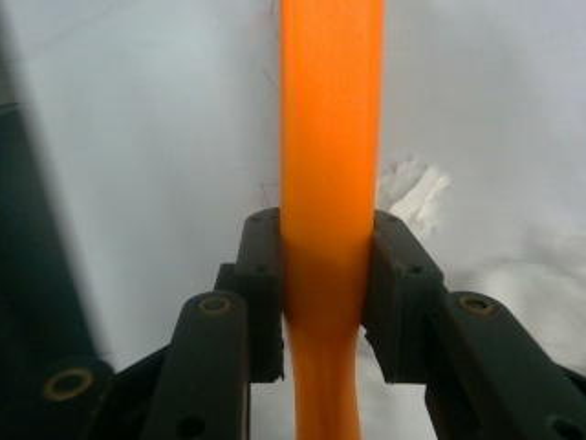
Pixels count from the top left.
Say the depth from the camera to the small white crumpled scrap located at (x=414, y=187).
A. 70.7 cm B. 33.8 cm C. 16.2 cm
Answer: C
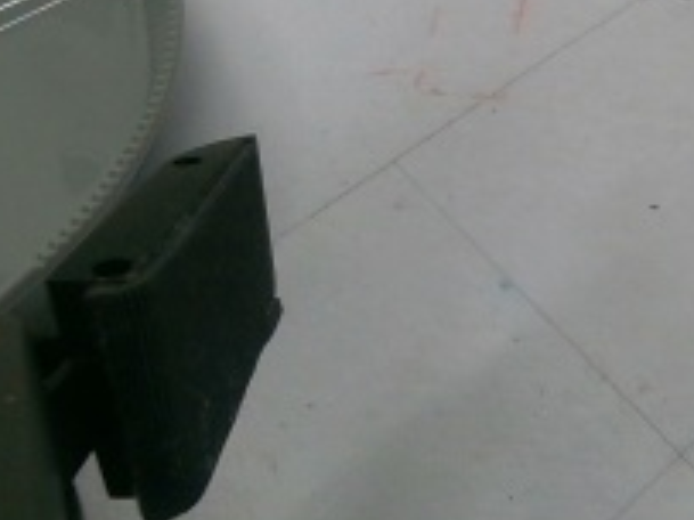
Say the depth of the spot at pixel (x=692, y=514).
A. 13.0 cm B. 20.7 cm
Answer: A
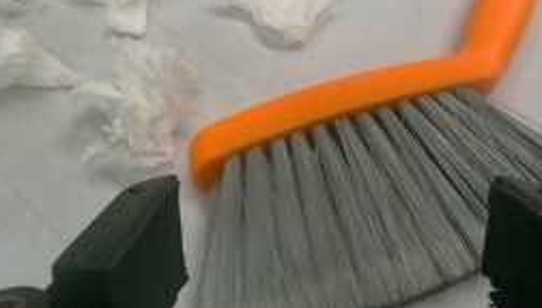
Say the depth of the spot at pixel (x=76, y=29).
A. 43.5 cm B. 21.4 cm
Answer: B
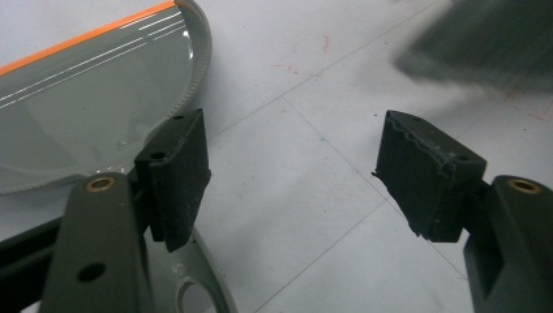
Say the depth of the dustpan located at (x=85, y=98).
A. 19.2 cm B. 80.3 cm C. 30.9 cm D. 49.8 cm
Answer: A
